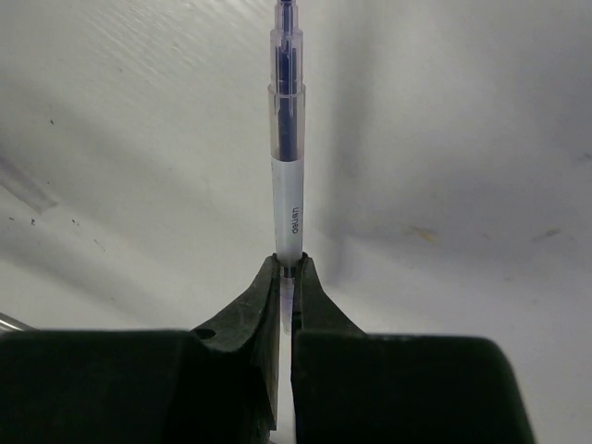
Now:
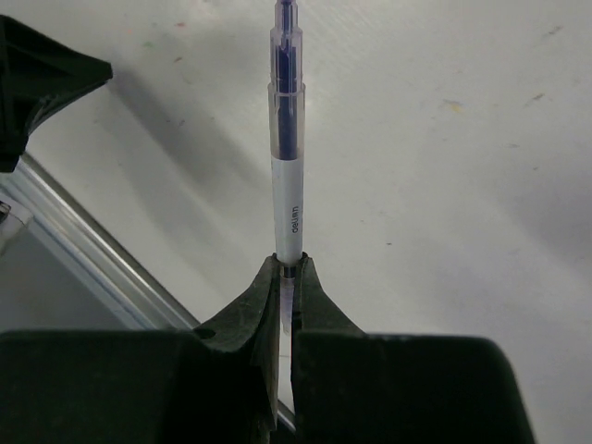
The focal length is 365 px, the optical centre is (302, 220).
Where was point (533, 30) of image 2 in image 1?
[560, 152]
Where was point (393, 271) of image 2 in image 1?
hidden
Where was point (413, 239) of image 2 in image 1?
hidden
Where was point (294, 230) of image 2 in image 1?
moved
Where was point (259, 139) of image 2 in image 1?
[149, 247]
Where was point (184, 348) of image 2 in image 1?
on the gripper
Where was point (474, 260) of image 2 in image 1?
hidden
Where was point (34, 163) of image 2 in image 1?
out of view
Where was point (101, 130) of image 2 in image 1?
out of view
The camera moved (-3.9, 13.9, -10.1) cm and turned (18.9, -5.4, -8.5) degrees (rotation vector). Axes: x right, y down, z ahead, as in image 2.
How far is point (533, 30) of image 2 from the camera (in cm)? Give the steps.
In image 1: (560, 152)
Lens distortion: small
With the camera's turn undone = (560, 152) rotated by (-18.9, 5.4, 8.5) degrees = (617, 318)
Shift in y = 318 − 30 = 288 px
Pixels from centre = 318 − 220 = 98 px
Depth = (focal length × move down − pixels from centre × move ahead) / shift = (365 × 13.9 − 98 × (-10.1)) / 288 = (5073.5 − (-989.8)) / 288 = 6063.3 / 288 = 21.1 cm
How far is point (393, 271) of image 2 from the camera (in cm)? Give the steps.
In image 1: hidden, so can't triangulate
Depth ≈ 29.9 cm
